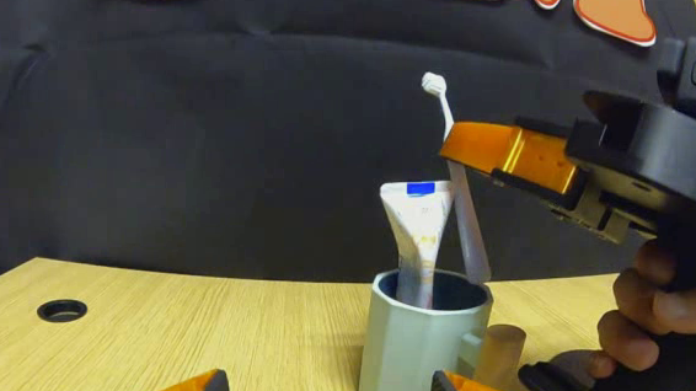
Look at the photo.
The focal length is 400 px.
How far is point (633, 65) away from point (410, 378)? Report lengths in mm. approx. 573 millimetres
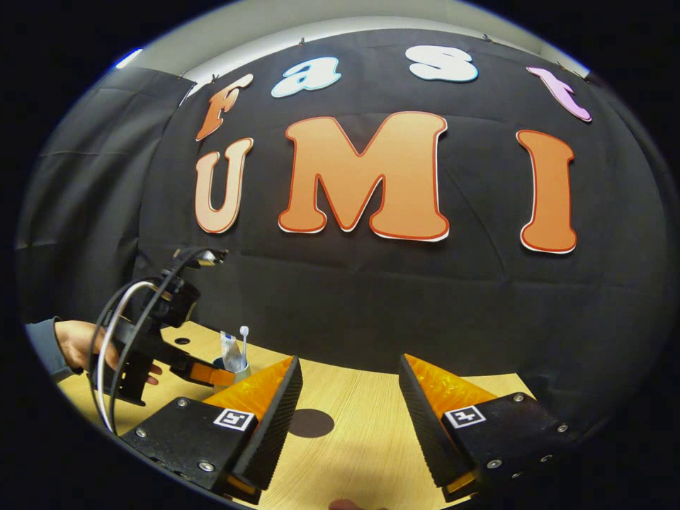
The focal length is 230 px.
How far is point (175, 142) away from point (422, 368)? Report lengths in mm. approx. 1104 millimetres
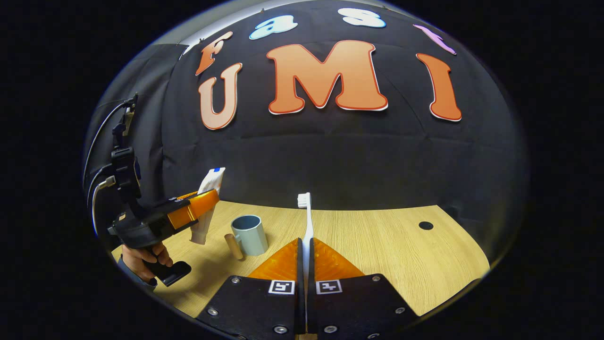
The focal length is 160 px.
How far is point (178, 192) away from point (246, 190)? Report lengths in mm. approx. 453 millimetres
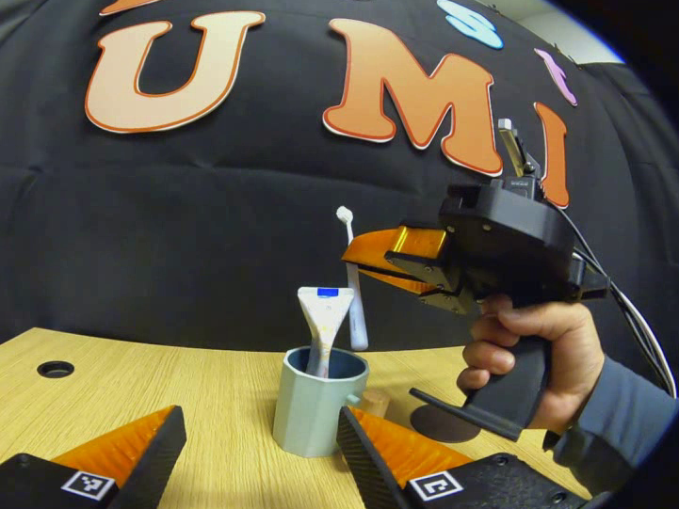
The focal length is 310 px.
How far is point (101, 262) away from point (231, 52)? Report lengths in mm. approx. 460 millimetres
